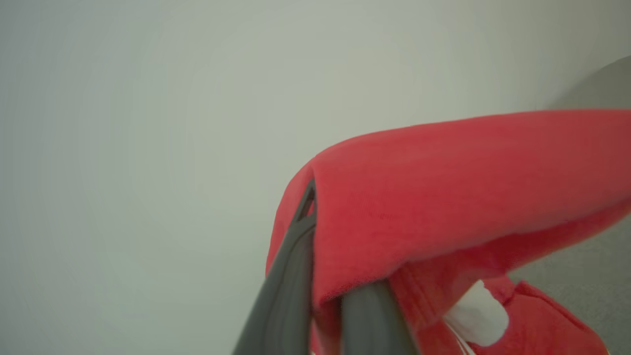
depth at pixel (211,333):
54.0 centimetres
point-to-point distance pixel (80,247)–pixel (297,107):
43.9 centimetres
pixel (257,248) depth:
50.2 centimetres
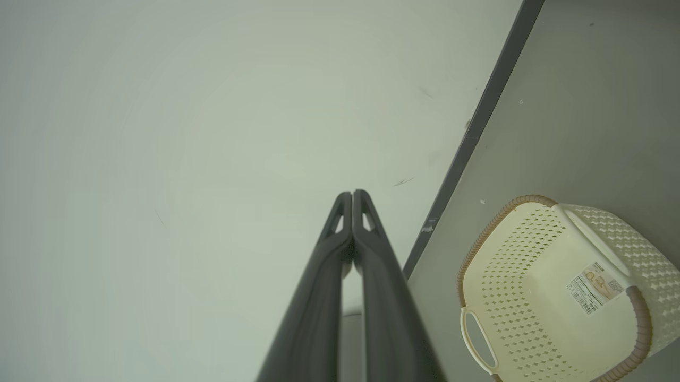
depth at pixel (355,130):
60.0 centimetres
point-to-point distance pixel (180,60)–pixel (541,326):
76.6 centimetres
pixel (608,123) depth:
35.3 centimetres
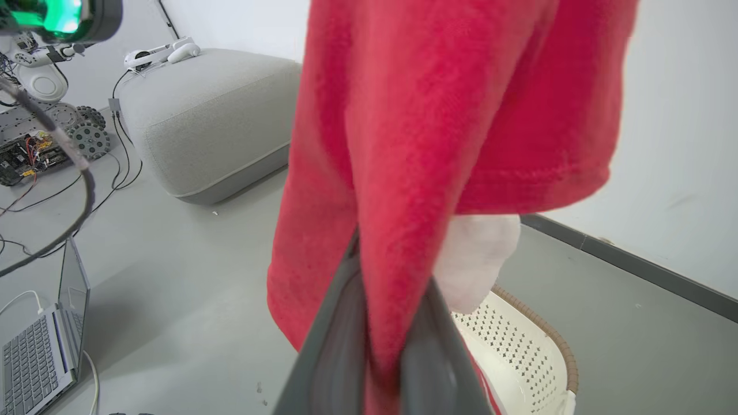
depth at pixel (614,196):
45.7 centimetres
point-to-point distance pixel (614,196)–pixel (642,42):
23.2 centimetres
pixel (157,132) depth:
64.2 centimetres
